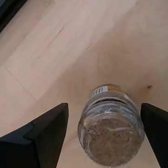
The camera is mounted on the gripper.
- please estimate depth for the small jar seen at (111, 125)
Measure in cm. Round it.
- The small jar seen at (111, 125) sits about 8 cm away.
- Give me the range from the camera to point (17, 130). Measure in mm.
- 67 mm.
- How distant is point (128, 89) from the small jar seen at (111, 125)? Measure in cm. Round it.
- ~5 cm
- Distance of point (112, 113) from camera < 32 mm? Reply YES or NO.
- NO
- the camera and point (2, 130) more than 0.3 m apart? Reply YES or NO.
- NO
